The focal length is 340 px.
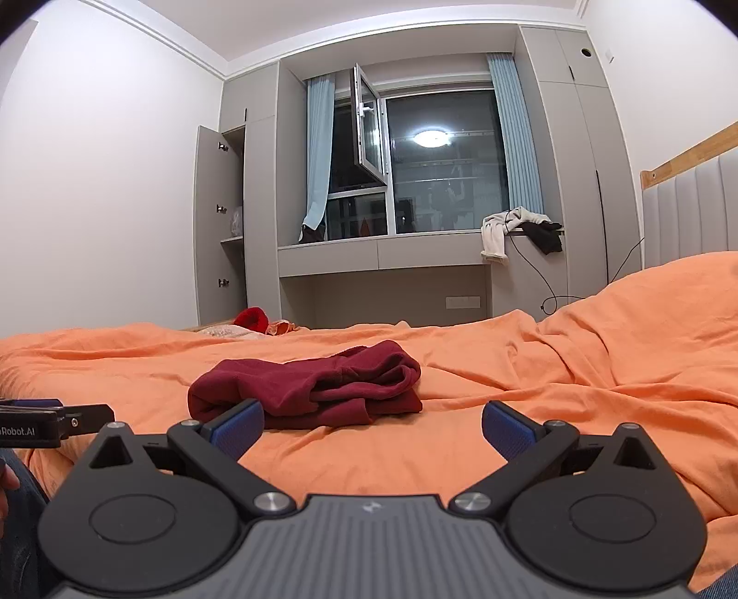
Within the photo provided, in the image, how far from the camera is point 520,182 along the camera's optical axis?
7.366 ft

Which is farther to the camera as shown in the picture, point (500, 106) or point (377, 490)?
point (500, 106)

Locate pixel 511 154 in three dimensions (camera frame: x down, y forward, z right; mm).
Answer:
(-1259, 2243, 1047)

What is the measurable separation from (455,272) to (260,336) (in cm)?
168.6

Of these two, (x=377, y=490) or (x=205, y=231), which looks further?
(x=205, y=231)

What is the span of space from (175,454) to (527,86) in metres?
2.86

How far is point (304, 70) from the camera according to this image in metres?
2.35

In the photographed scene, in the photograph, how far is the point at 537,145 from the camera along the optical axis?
6.802 ft

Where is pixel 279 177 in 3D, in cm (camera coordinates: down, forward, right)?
(-104.0, 229.0, -69.2)

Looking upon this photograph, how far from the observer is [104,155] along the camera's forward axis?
1.34 metres

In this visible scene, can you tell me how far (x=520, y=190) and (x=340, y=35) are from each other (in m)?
1.88

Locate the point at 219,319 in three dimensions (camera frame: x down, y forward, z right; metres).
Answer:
(0.002, 2.441, -1.189)

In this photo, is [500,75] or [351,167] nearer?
[500,75]

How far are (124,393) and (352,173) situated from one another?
9.317 ft

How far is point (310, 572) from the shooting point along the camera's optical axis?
0.04 m

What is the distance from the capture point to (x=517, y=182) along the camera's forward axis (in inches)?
88.69

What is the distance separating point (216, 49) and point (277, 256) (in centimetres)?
202.2

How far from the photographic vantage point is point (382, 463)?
0.27m

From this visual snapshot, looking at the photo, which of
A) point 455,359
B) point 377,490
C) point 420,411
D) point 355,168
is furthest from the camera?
point 355,168

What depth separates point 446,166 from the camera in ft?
9.05

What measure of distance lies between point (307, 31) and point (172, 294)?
2.35m

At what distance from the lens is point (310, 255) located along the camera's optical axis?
2242 mm

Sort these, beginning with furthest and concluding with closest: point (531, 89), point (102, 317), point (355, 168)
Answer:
1. point (355, 168)
2. point (531, 89)
3. point (102, 317)
